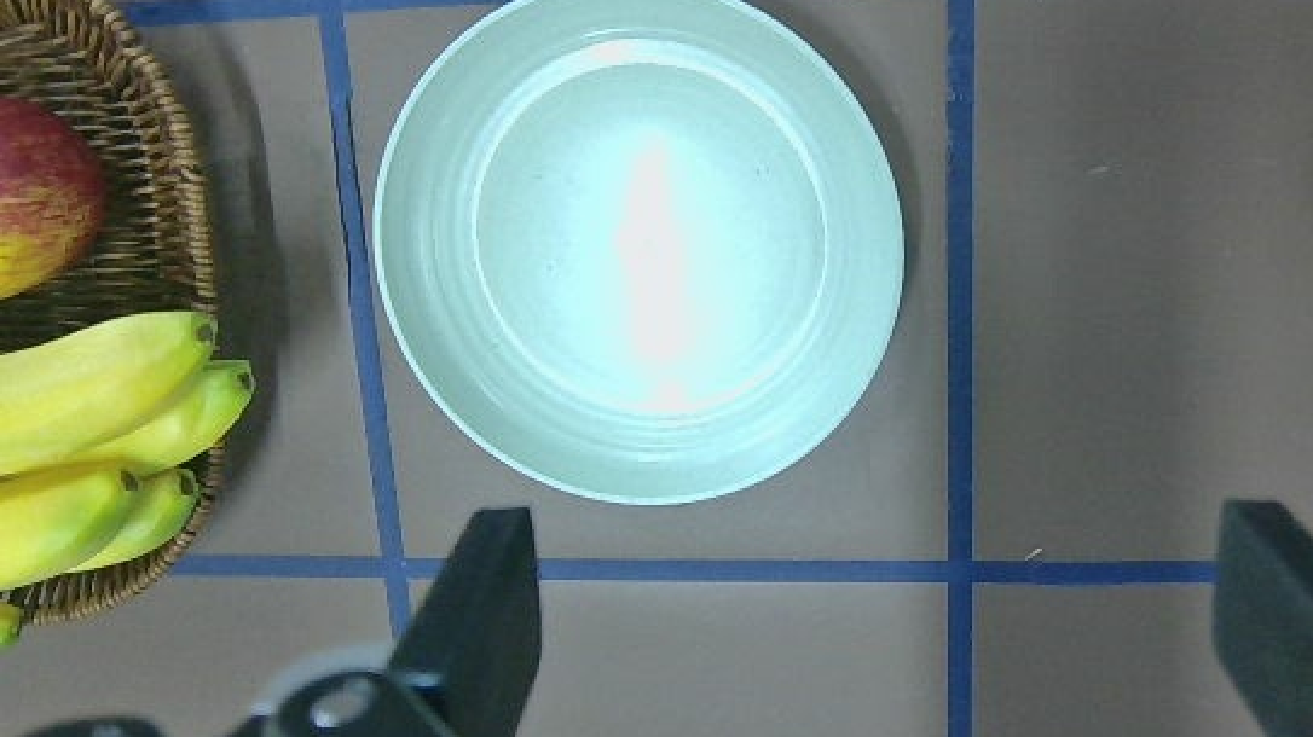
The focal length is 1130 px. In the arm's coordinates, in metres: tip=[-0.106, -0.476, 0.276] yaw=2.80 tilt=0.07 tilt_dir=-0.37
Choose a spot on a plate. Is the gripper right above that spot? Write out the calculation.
Plate: at (641, 238)
Where the gripper would land: (887, 220)
Error right in the image: about -0.094 m
Error up in the image: about -0.010 m
Image right, in the arm's axes = (cos(yaw), sin(yaw)) = (cos(2.80), sin(2.80)) = (-0.942, 0.335)
Image up, in the arm's axes = (-sin(yaw), cos(yaw)) = (-0.335, -0.942)
Move = error right * image right + error up * image up = -0.094 * (-0.942, 0.335) + (-0.010) * (-0.335, -0.942) = (0.092, -0.022) m
Target = tip + move = (-0.106, -0.476) + (0.092, -0.022) = (-0.014, -0.498) m
Distance to move = sqrt(0.092^2 + (-0.022)^2) = 0.095 m
Lined up (within 0.02 m)? 0.095 >= 0.02, so no
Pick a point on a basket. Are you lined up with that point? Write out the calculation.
Basket: at (141, 160)
Where the gripper would land: (887, 220)
Error right in the image: about -0.289 m
Error up in the image: about 0.021 m
Image right, in the arm's axes = (cos(yaw), sin(yaw)) = (cos(2.80), sin(2.80)) = (-0.942, 0.335)
Image up, in the arm's axes = (-sin(yaw), cos(yaw)) = (-0.335, -0.942)
Move = error right * image right + error up * image up = -0.289 * (-0.942, 0.335) + 0.021 * (-0.335, -0.942) = (0.265, -0.117) m
Target = tip + move = (-0.106, -0.476) + (0.265, -0.117) = (0.159, -0.593) m
Distance to move = sqrt(0.265^2 + (-0.117)^2) = 0.290 m
Lined up (within 0.02 m)? 0.290 >= 0.02, so no
